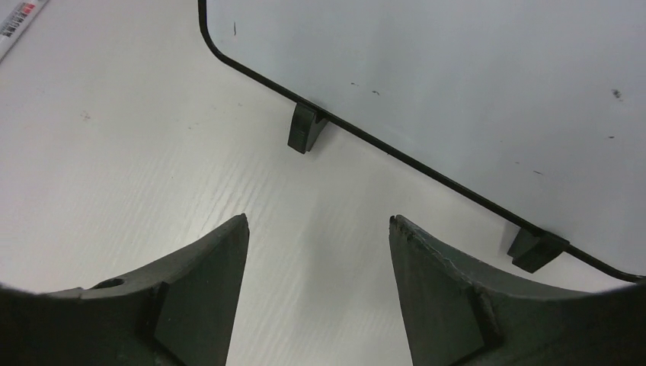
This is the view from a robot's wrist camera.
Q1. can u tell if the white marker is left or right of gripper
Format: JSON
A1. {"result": "left"}

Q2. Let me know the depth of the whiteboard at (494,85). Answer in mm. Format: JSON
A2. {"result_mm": 139}

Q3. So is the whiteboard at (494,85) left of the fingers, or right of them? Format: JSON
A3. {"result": "right"}

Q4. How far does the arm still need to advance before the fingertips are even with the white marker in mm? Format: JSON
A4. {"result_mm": 170}

